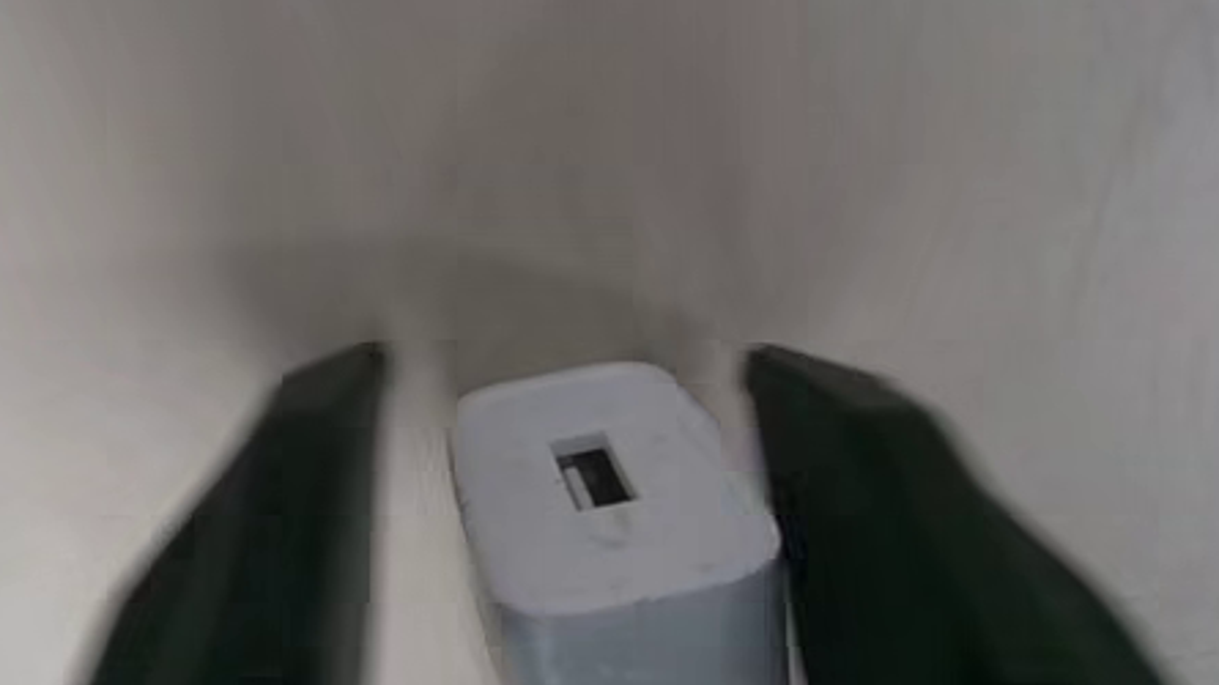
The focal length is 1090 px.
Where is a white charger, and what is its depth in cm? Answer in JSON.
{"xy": [625, 554], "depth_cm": 8.2}
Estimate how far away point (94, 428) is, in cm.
10.9
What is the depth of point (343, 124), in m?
0.099
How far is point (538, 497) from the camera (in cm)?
8.9
